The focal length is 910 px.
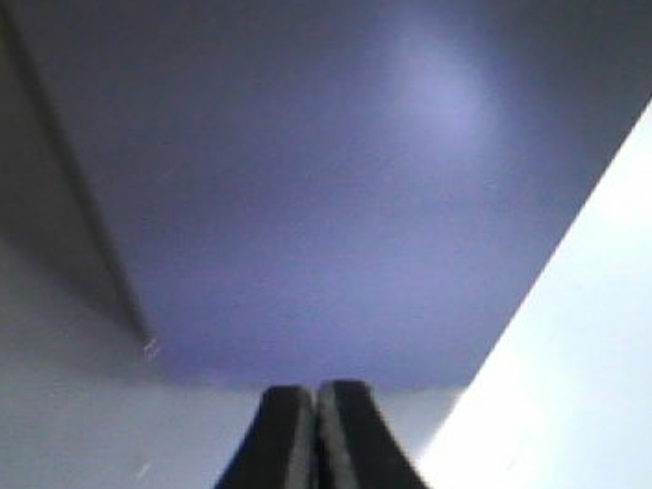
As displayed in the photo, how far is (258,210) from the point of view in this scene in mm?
669

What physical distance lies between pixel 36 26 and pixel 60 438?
0.72 metres

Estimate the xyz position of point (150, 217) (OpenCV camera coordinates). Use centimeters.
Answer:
(-13.7, -2.1, 70.3)

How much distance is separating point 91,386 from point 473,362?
0.47 metres

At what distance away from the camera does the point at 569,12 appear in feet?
1.47

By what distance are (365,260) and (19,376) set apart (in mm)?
579

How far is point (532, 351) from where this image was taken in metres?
1.16

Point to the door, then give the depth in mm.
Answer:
(354, 69), 499 mm

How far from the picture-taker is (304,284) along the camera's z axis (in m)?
0.80

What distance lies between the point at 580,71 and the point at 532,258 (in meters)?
0.25

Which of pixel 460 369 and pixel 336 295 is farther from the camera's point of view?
pixel 460 369

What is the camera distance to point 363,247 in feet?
2.36

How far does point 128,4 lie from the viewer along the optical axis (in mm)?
469

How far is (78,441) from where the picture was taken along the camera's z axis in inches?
43.30

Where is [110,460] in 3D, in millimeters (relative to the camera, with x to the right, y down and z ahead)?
(-258, 257, 1093)

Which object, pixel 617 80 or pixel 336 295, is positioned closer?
pixel 617 80

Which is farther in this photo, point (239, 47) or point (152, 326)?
point (152, 326)

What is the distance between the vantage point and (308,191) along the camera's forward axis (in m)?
0.64
